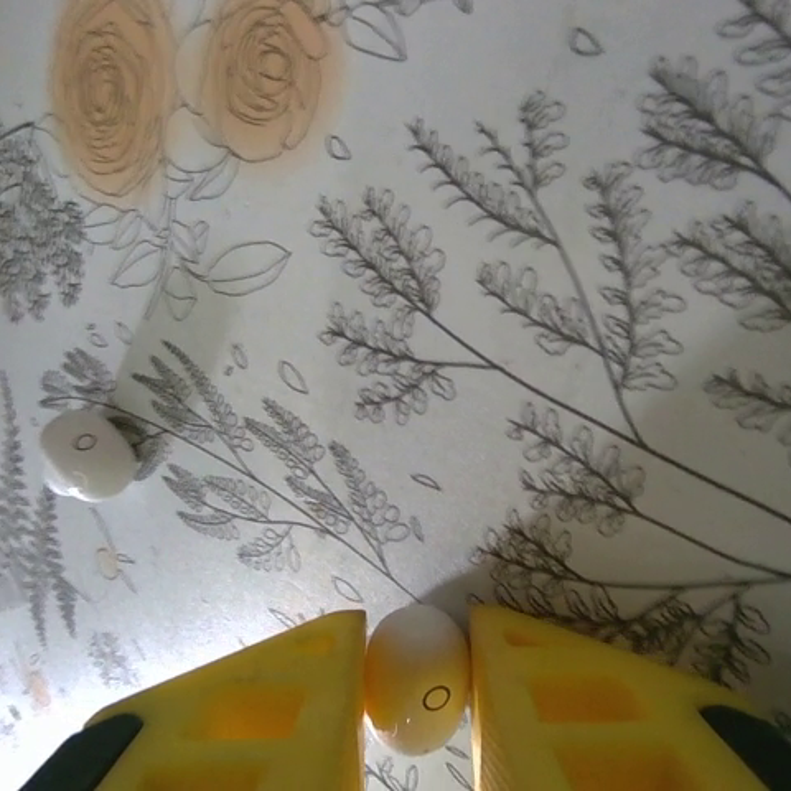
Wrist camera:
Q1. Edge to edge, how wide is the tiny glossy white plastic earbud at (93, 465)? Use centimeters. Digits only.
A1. 2.0

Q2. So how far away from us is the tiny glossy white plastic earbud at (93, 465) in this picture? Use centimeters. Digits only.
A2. 12.7

